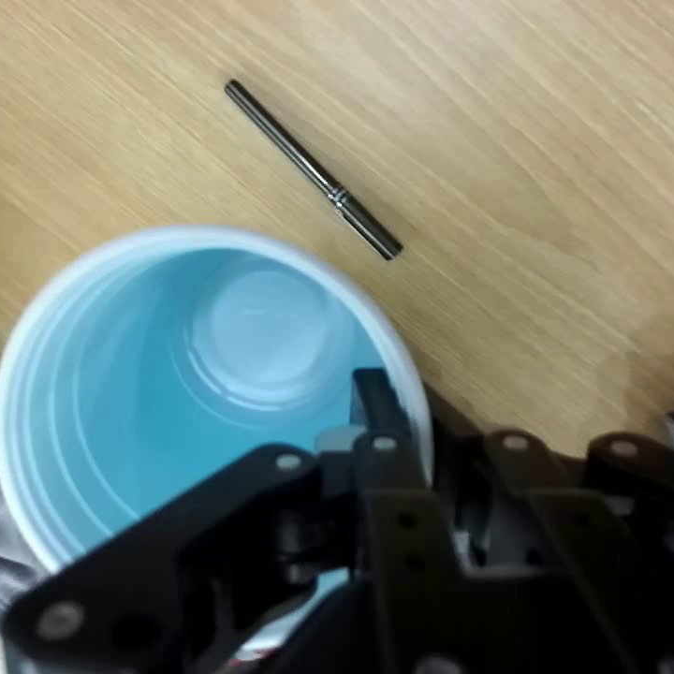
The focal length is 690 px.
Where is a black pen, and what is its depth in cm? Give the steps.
Location: (349, 209)
Endpoints: (226, 85), (396, 255)
Apparent span = √((396 - 226)² + (255 - 85)²) = 240 px
True span ≈ 13.5 cm
Depth = focal length · true span / apparent span = 690 · 13.5 / 240 = 38.8 cm
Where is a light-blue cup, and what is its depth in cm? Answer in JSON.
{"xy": [116, 382], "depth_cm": 21.4}
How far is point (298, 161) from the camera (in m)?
0.386
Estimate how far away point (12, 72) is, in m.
0.418
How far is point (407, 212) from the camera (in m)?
0.386
